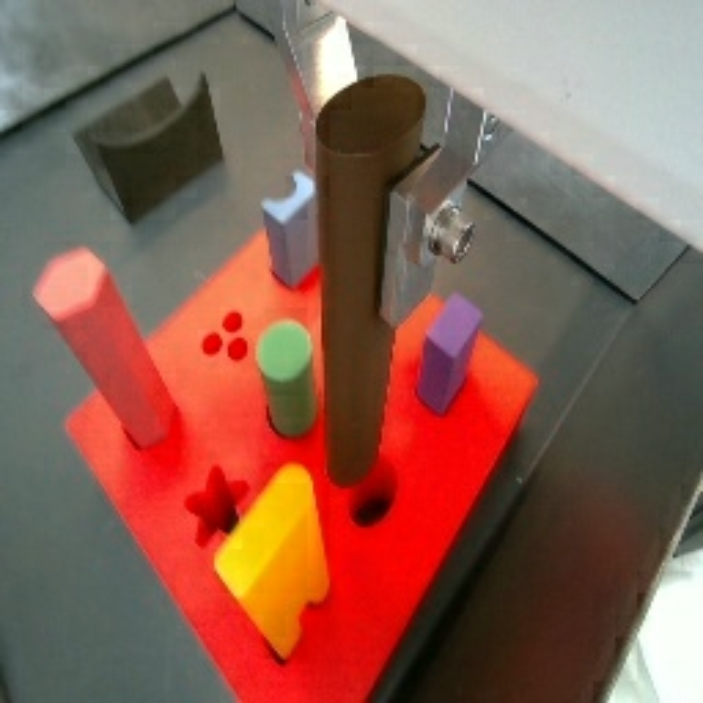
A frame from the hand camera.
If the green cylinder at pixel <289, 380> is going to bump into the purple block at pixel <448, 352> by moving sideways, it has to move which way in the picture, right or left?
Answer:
right
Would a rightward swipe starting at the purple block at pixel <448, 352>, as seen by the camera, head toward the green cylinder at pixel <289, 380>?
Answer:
no
